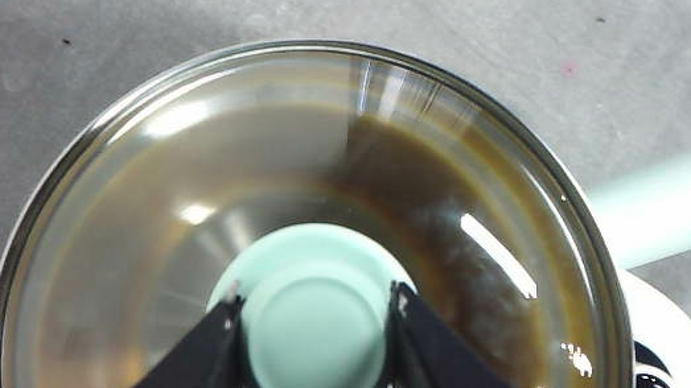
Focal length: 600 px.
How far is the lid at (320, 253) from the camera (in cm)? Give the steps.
True size ≈ 15.6 cm
Edges: (5, 257), (604, 250)
Size in the image = √((604 - 5)² + (257 - 250)²) = 599 px
Depth = focal length · true size / size in the image = 600 · 15.6 / 599 = 15.6 cm
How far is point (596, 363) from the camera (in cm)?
15.9
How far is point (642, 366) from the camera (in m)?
0.23
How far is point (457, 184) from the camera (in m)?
0.17
